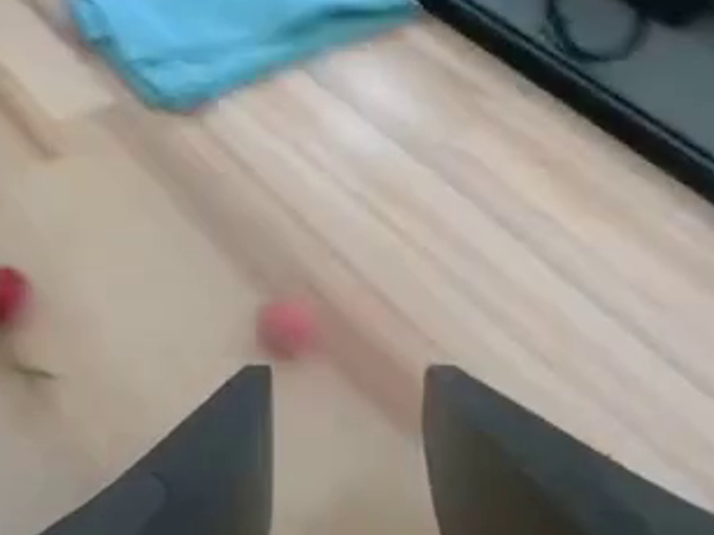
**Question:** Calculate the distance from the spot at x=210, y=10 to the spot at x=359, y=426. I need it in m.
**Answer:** Approx. 0.322 m.

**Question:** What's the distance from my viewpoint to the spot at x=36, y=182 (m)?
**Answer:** Approx. 0.398 m.

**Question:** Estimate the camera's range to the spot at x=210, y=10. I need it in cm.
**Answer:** Approx. 51.6 cm.

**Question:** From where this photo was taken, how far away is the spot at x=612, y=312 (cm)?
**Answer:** Approx. 41.7 cm.

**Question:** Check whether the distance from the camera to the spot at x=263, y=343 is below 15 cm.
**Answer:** No.

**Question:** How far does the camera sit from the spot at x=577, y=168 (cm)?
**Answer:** Approx. 49.1 cm.

